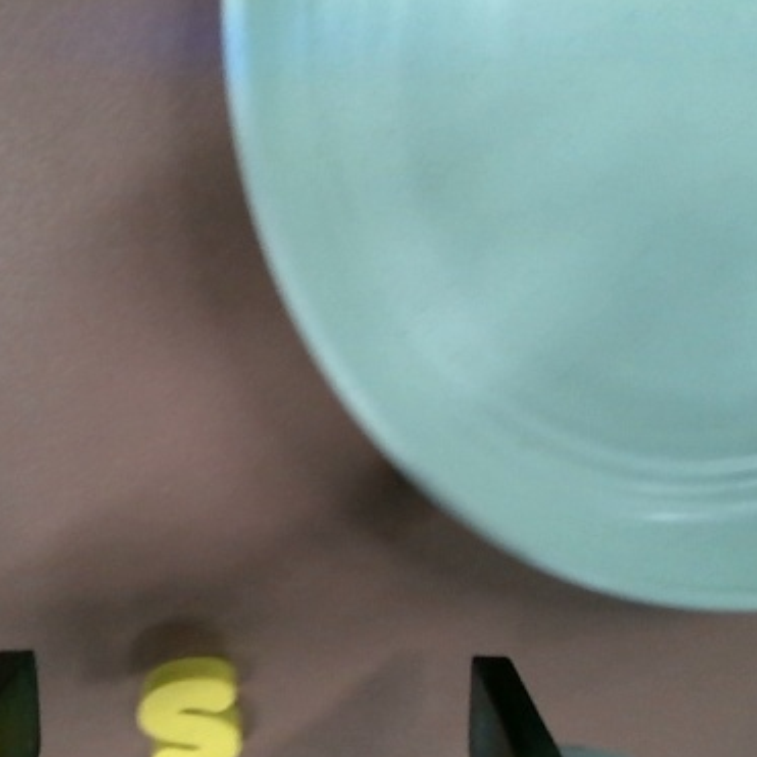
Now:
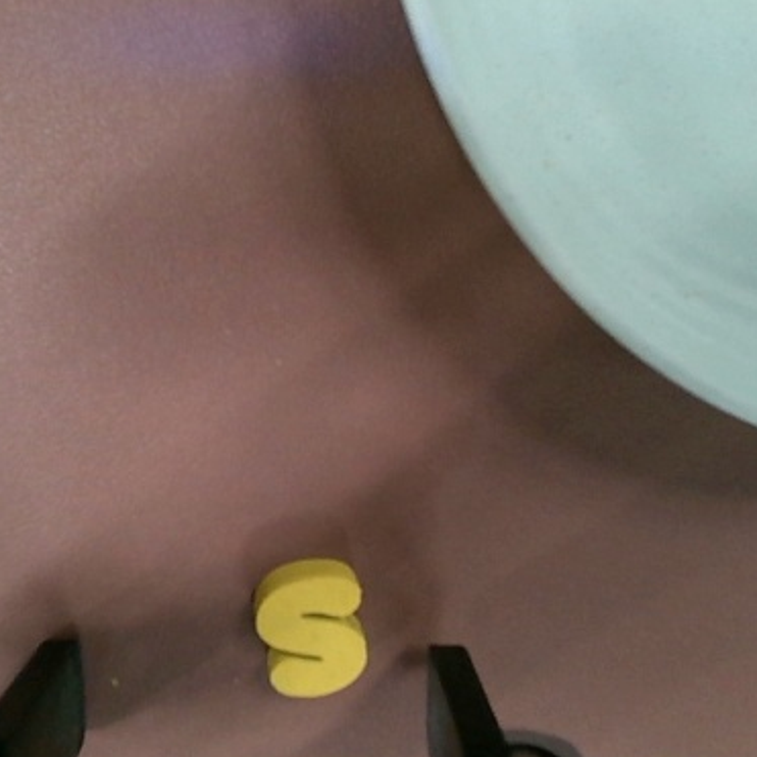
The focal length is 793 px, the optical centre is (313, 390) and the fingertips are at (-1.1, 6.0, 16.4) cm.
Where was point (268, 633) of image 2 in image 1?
[150, 724]
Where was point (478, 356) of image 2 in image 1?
[322, 466]
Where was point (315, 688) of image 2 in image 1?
out of view
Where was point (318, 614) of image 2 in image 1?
[195, 710]
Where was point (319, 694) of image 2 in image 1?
out of view
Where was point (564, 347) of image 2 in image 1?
[391, 487]
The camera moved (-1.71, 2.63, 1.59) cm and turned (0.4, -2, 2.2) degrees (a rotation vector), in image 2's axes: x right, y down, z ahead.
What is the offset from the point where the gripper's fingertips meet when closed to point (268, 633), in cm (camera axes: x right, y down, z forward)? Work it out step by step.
In image 1: (150, 724)
Lens distortion: small
With the camera's turn undone = (150, 724) rotated by (-0.4, 2, -2.2) degrees = (191, 734)
Parallax in y = 734 − 633 = 101 px
Pixels from centre = 734 − 390 = 344 px
Depth = (focal length × move down − pixels from centre × move ahead) ÷ parallax = (793 × 2.63 − 344 × 1.59) ÷ 101 = (2085.59 − 546.96) ÷ 101 = 1538.63 ÷ 101 = 15.2 cm
Right of the camera = (x − centre x) × depth ÷ focal length = (268 − 313) × 15.2 ÷ 793 = -0.9 cm
Down from the camera = (y − centre y) × depth ÷ focal length = (633 − 390) × 15.2 ÷ 793 = 4.7 cm
From the fingertips = (right, down, depth) − fingertips = (-0.9, 4.7, 15.2) − (-1.1, 6.0, 16.4) = (0.2, -1.3, -1.2) cm
Between the fingers? maybe
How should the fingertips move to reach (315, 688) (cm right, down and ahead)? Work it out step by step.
In image 1: out of view, so can't triangulate
Estimated depth ≈ 14.9 cm
Right of the camera = (x − centre x) × depth ÷ focal length = (315 − 313) × 14.9 ÷ 793 = 0.0 cm
Down from the camera = (y − centre y) × depth ÷ focal length = (688 − 390) × 14.9 ÷ 793 = 5.6 cm
From the fingertips = (right, down, depth) − fingertips = (0.0, 5.6, 14.9) − (-1.1, 6.0, 16.4) = (1.1, -0.4, -1.5) cm
Between the fingers? yes
